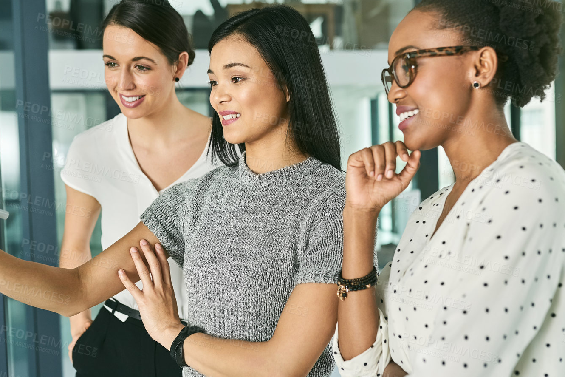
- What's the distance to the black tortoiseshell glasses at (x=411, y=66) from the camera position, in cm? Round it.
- 81 centimeters
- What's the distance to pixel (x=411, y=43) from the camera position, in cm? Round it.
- 82 centimeters
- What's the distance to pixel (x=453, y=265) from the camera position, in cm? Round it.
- 74 centimeters
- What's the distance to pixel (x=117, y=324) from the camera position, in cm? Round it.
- 125 centimeters
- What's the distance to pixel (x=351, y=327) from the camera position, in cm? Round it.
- 85 centimeters
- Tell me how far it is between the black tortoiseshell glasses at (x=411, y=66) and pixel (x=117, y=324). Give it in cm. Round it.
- 73 centimeters
